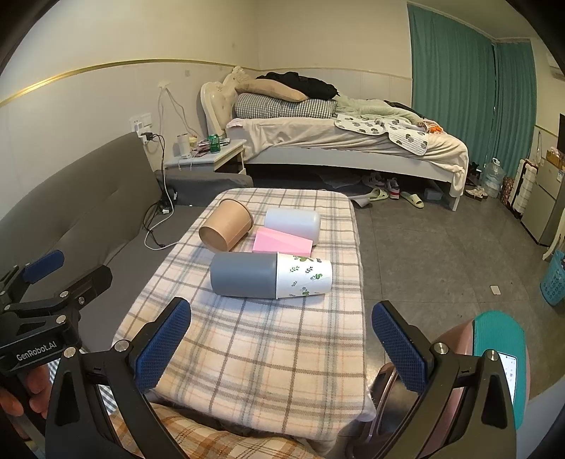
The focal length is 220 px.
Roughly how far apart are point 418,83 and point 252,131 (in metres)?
2.50

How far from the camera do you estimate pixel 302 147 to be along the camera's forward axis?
1.50 meters

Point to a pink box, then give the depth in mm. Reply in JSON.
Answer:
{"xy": [282, 243], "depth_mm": 362}

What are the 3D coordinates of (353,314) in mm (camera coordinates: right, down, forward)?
(107, 117, 304)

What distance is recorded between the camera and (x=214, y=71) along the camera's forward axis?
1475mm

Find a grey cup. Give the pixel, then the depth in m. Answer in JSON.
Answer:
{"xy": [244, 274], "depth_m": 0.304}

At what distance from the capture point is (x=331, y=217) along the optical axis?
1.698 ft

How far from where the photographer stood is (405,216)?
1.42 m

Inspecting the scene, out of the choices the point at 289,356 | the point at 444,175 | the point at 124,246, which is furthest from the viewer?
the point at 444,175

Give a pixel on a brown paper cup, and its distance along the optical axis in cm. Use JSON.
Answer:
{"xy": [226, 228], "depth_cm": 39.9}

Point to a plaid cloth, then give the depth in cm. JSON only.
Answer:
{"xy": [268, 346], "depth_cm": 27.2}

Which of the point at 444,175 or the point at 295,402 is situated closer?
the point at 295,402

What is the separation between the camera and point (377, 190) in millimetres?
1645

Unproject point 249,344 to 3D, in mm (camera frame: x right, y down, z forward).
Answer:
(-46, 149, 275)

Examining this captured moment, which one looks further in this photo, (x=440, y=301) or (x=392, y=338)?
(x=440, y=301)

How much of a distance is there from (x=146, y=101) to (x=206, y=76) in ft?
2.43

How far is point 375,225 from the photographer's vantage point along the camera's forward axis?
134.8 centimetres

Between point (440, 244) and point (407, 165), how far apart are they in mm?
628

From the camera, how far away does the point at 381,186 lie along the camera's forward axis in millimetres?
1672

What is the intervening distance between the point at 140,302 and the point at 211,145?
1.09 meters

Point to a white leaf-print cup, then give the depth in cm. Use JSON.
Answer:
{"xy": [303, 278], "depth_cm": 30.4}

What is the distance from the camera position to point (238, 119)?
1.56 m
